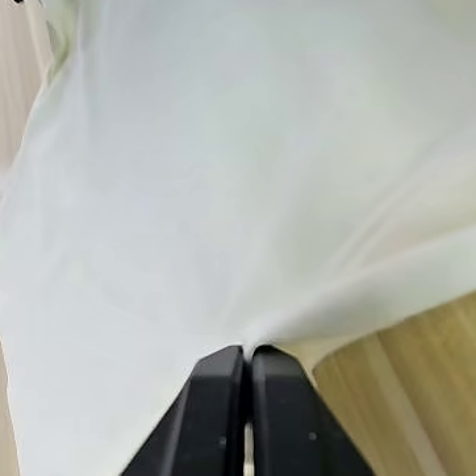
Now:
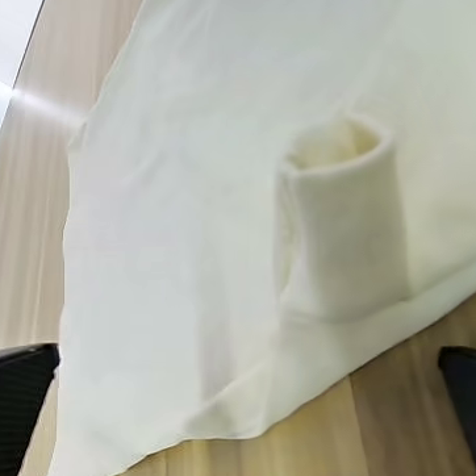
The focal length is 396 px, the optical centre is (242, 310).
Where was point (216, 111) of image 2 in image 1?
[102, 216]
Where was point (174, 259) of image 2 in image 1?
[92, 333]
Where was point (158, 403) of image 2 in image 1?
[100, 447]
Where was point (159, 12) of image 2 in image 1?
[43, 123]
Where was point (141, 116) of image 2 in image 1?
[44, 211]
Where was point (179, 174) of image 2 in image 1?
[84, 263]
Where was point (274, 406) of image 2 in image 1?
hidden
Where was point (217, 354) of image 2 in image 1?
[134, 404]
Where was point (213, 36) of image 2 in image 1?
[89, 154]
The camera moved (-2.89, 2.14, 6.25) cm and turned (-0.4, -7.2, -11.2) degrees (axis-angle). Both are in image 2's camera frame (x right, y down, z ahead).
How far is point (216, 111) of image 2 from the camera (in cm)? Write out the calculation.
In image 1: (102, 216)
Lens distortion: small
With the camera's turn undone = (102, 216) rotated by (0.4, 7.2, 11.2) degrees = (176, 196)
Parallax in y = 196 - 111 = 85 px
Pixels from centre = 196 - 310 = -114 px
Depth = (focal length * move down - pixels from centre * move ahead) / parallax = (396 * 2.14 - (-114) * 6.25) / 85 = (847.44 - (-712.5)) / 85 = 1559.94 / 85 = 18.4 cm
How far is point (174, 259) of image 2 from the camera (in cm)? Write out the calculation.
In image 1: (92, 333)
Lens distortion: small
With the camera's turn undone = (92, 333) rotated by (0.4, 7.2, 11.2) degrees = (145, 306)
Parallax in y = 306 - 259 = 47 px
Pixels from centre = 306 - 310 = -4 px
Depth = (focal length * move down - pixels from centre * move ahead) / parallax = (396 * 2.14 - (-4) * 6.25) / 47 = (847.44 - (-25)) / 47 = 872.44 / 47 = 18.6 cm
